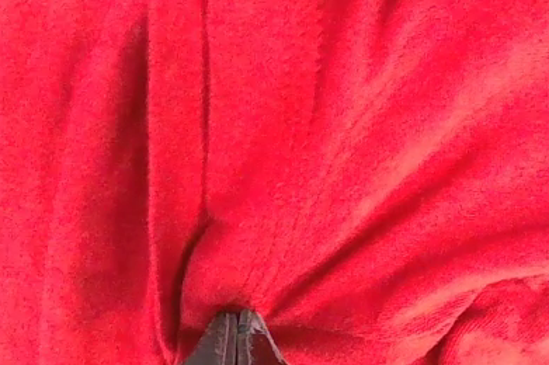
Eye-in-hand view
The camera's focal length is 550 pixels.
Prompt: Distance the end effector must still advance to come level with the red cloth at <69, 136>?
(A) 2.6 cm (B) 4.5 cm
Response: A

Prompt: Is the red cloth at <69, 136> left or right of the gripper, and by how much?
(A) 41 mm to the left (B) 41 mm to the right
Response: A

